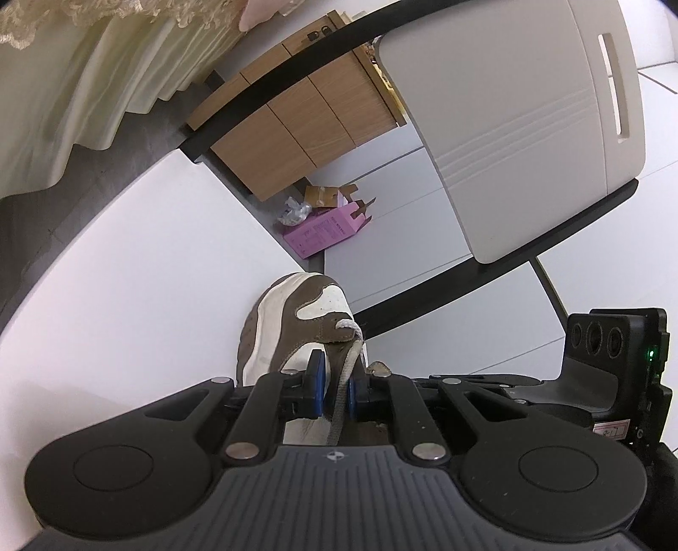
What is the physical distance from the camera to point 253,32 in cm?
89.8

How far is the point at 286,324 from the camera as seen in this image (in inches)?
8.03

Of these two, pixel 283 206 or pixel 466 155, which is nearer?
pixel 466 155

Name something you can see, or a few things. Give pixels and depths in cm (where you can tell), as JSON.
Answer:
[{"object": "grey-white lace", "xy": [350, 356]}, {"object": "pink box", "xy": [326, 231], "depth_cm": 117.3}, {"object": "wooden drawer cabinet", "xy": [297, 127], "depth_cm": 85.8}]

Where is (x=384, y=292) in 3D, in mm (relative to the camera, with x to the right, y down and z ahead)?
(152, 27, 958)

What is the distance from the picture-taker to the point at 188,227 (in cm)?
22.0

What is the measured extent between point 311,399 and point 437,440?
0.04 meters

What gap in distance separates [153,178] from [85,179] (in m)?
0.52

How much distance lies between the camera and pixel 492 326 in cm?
69.1

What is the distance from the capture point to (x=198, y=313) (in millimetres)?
199

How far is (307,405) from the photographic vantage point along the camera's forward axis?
0.10 m

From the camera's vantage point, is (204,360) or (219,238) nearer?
(204,360)

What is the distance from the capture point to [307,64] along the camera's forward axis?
8.12 inches

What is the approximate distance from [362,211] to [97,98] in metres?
1.00

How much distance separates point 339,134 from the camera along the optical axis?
2.881 ft

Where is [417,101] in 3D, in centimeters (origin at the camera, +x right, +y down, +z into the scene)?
(7.3, -16.0, 24.0)

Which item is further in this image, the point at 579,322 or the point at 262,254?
the point at 262,254

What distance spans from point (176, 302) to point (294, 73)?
194 millimetres
